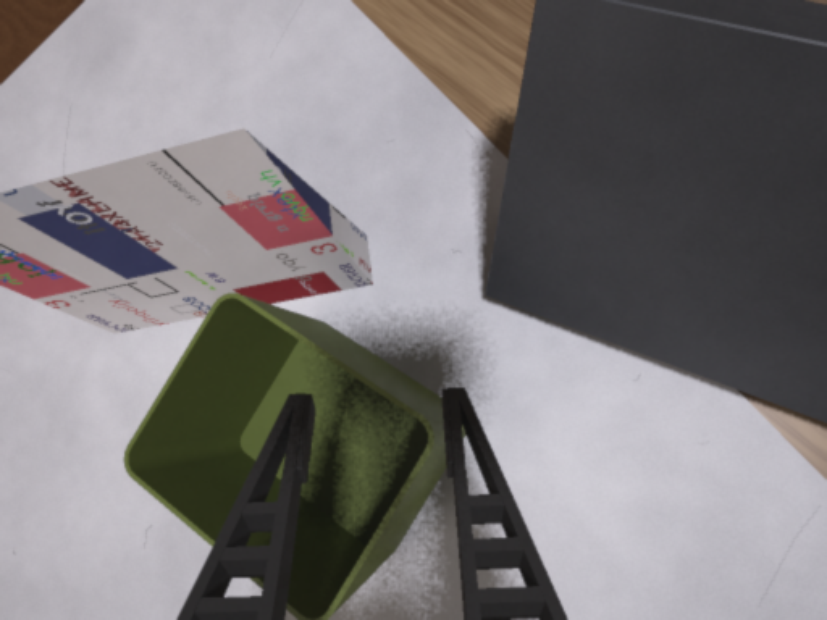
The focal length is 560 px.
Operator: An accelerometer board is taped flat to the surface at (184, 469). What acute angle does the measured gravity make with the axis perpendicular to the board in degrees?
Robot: about 90°
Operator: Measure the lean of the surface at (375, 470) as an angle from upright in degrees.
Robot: about 90°
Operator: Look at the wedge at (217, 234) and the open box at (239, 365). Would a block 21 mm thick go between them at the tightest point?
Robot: nope
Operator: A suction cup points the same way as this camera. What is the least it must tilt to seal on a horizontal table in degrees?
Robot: about 16°
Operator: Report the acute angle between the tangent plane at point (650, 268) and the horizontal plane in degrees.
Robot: about 57°
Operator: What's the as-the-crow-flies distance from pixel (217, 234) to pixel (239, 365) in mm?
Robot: about 51 mm
